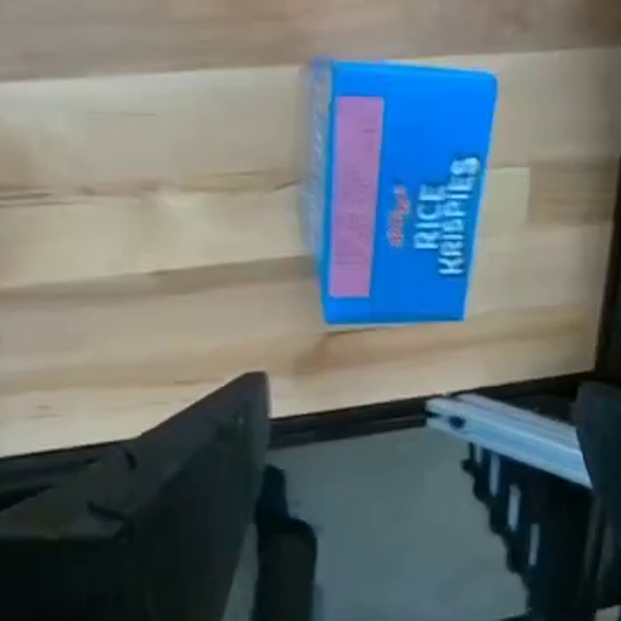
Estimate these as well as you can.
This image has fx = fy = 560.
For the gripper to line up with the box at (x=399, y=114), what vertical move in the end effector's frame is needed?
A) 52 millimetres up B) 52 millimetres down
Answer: A)
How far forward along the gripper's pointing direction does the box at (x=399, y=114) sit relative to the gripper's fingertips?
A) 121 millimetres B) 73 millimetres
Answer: B)
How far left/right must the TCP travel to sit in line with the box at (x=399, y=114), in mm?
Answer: 3 millimetres to the left
